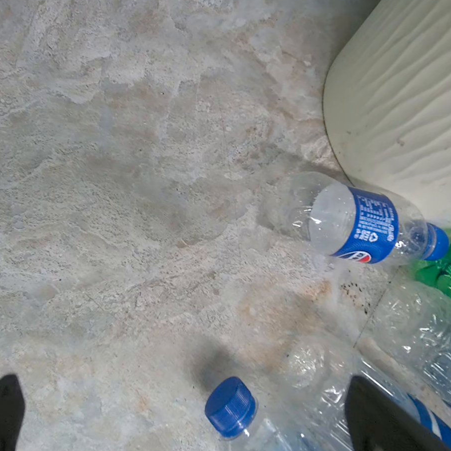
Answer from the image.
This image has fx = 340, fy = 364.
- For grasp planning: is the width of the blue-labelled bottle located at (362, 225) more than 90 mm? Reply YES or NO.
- NO.
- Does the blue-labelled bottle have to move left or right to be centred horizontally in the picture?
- Left.
